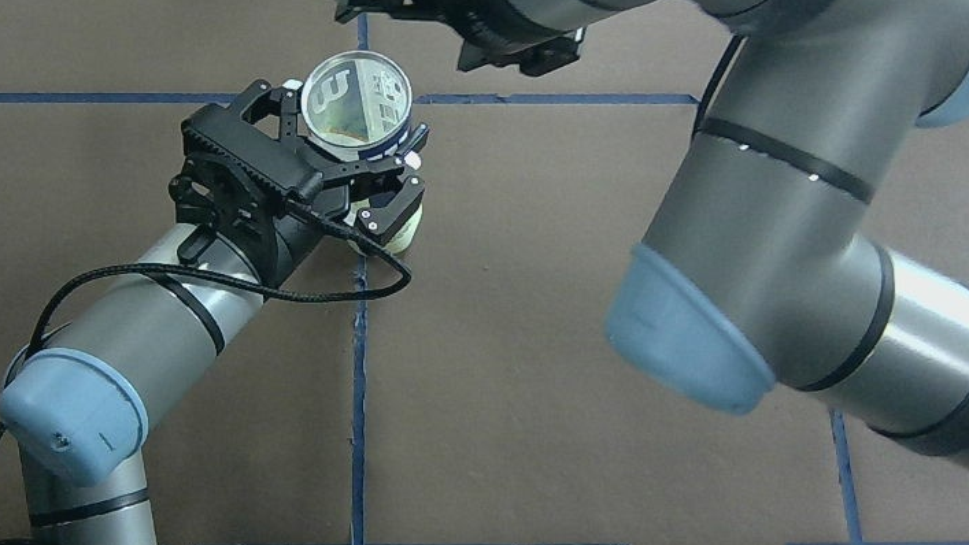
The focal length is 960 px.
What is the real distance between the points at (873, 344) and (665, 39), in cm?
58.7
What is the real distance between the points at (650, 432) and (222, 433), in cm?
35.3
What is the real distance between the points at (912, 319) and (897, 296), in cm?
1.1
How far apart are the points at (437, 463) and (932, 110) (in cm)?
49.2
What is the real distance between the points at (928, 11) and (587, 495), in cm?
51.0
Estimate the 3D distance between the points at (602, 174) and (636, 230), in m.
0.059
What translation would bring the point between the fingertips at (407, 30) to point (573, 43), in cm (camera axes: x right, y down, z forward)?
9.2, 2.1, -7.4
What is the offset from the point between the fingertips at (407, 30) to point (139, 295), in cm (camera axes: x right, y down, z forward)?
-15.4, 16.4, -7.1
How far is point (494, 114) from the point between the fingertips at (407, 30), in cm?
29.2
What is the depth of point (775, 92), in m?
0.381
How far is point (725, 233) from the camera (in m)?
0.383
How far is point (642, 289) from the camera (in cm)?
40.4
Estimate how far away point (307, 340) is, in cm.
81.7
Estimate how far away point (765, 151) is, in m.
0.380
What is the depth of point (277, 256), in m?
0.587
